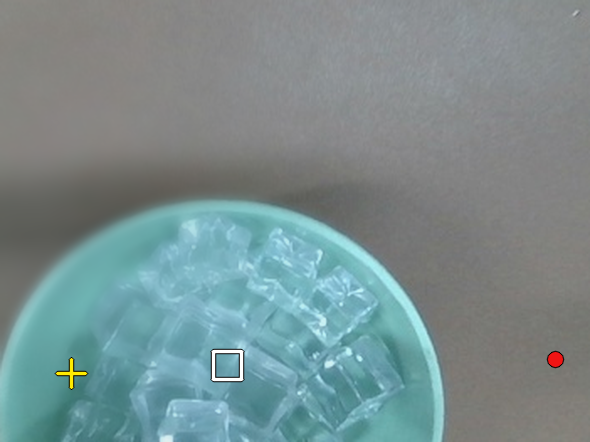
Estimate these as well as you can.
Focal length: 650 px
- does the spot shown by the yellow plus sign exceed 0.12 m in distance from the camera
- Yes
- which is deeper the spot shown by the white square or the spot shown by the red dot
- The spot shown by the red dot
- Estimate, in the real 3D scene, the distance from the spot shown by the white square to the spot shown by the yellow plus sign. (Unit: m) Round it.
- 0.05 m
